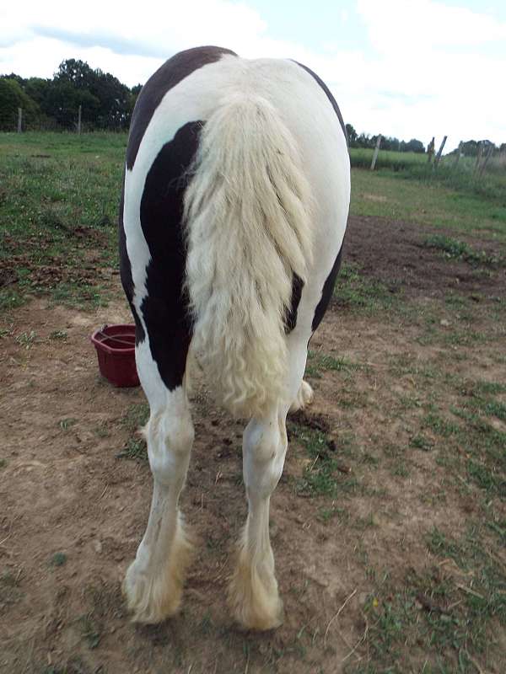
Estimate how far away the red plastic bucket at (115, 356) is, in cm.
307.4
